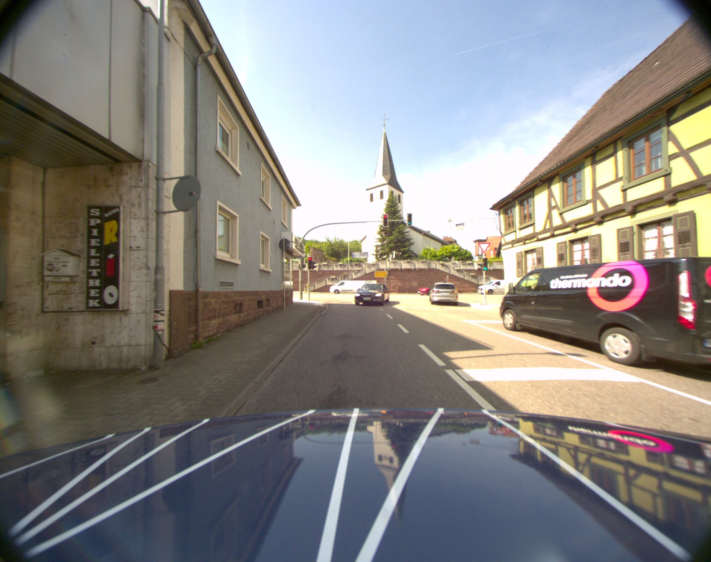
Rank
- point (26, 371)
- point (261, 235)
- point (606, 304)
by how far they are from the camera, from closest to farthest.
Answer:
point (26, 371) → point (606, 304) → point (261, 235)

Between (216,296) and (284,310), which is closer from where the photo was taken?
(216,296)

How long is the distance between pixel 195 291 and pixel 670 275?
867 cm

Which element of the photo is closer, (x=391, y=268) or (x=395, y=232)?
(x=391, y=268)

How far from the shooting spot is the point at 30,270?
3.27 m

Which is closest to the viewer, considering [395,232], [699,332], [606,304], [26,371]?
[26,371]

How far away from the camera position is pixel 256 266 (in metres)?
9.19

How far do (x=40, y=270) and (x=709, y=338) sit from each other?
28.8 feet

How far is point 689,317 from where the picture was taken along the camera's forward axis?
3658 millimetres

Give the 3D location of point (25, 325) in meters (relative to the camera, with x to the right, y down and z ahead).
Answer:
(-4.33, 0.55, 3.26)

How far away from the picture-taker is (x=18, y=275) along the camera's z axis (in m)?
3.22

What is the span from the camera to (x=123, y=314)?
3.38 m

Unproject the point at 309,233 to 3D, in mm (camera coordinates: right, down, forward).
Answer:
(-3776, -3971, 19684)

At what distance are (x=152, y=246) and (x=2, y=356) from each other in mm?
2164

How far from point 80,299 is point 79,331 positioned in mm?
424

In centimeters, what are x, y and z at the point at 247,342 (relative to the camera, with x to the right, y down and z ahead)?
(-276, 149, 630)

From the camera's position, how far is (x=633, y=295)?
4416mm

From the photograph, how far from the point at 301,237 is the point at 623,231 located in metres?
17.1

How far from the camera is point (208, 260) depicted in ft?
20.5

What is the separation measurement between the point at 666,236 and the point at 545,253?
14.7 feet

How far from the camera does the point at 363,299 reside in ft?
54.1

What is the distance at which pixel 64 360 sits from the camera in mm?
3285
